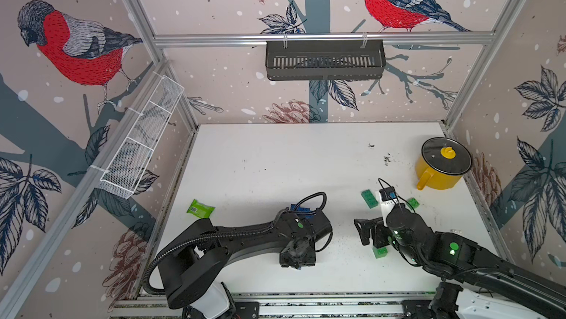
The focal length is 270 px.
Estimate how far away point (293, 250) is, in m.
0.609
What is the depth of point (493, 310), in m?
0.576
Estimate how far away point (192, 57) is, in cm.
101.5
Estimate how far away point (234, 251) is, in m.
0.470
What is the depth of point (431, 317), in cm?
73.1
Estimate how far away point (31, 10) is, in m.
0.566
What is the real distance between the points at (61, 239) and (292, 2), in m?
0.870
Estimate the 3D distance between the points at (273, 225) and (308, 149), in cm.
60.8
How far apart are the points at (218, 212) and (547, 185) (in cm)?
100.3
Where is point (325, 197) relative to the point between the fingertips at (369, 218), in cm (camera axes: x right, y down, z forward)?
-12.4, -6.3, -0.9
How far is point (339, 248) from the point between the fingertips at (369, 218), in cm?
18.1
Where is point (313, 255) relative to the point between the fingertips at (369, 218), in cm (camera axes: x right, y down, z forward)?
-16.0, 10.0, -1.0
